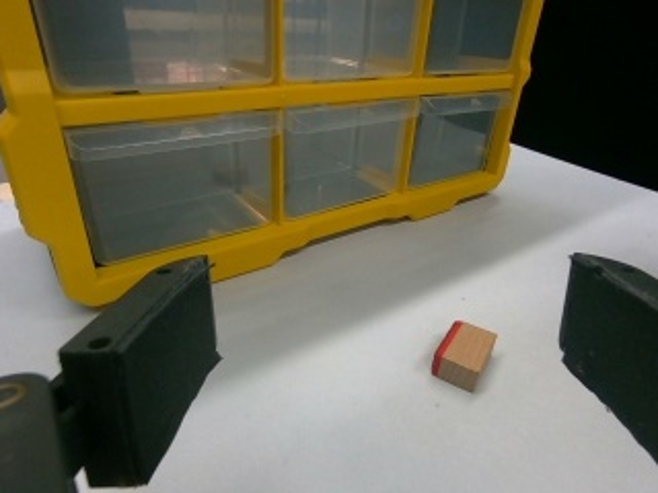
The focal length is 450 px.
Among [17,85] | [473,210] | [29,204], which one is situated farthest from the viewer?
[473,210]

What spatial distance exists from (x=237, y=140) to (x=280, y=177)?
1.81 inches

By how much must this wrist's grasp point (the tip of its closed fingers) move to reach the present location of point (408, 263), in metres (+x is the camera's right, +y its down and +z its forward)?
(0.044, 0.006, 0.220)

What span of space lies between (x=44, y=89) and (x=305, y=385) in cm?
18.0

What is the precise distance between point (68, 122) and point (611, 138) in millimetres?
1028

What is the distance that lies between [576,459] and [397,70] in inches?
10.63

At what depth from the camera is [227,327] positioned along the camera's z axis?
10.16 inches

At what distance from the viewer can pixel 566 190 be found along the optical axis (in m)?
0.486

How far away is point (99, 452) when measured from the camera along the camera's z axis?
0.069 meters

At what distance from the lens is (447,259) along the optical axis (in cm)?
34.0

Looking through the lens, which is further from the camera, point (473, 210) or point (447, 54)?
point (473, 210)

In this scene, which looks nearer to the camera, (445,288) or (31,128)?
(31,128)

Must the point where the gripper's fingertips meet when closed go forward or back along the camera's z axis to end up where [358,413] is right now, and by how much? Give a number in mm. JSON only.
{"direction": "forward", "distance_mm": 97}

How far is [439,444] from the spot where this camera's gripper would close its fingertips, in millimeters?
122

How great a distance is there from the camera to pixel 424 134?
0.370 metres

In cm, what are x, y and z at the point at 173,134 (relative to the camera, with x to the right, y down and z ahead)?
(-8.3, -6.0, 24.4)

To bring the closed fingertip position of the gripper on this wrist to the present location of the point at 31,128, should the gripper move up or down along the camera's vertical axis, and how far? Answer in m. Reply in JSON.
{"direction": "up", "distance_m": 0.060}

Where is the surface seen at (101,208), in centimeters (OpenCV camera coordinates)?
(-12.4, -2.1, 25.1)

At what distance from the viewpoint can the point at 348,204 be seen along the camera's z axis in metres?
0.358

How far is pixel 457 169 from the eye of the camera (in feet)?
1.378

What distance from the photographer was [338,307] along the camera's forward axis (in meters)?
0.281

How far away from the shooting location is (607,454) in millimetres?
196

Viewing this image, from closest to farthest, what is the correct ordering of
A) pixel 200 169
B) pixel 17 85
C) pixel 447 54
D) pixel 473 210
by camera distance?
pixel 17 85
pixel 200 169
pixel 447 54
pixel 473 210

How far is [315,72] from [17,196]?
0.179 m

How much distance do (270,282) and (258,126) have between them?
10.1 cm

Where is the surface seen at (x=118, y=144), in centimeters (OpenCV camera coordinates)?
(-10.6, -5.2, 23.1)

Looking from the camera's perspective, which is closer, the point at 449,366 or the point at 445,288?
the point at 449,366
